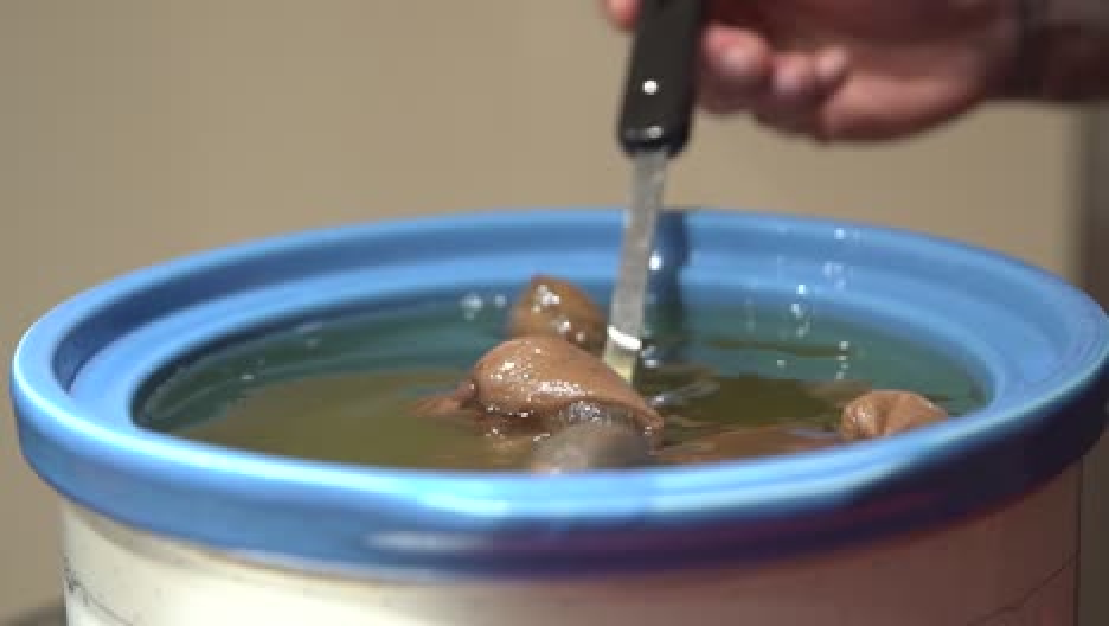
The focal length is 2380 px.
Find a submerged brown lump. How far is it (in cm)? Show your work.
Pixel: (548, 387)
Edges: (465, 380), (662, 418)
Apparent size = sqrt((662 - 465)^2 + (418 - 380)^2) = 201 px
True size: about 4.5 cm
Distance = focal length * true size / apparent size = 2380 * 4.5 / 201 = 53.3 cm
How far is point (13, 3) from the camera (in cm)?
76.9
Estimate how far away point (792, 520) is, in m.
0.43
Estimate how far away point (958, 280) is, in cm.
56.7
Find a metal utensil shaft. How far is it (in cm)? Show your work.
Pixel: (636, 262)
Edges: (619, 373), (652, 150)
Apparent size = sqrt((652 - 619)^2 + (373 - 150)^2) = 225 px
True size: about 5.6 cm
Distance = focal length * true size / apparent size = 2380 * 5.6 / 225 = 59.2 cm
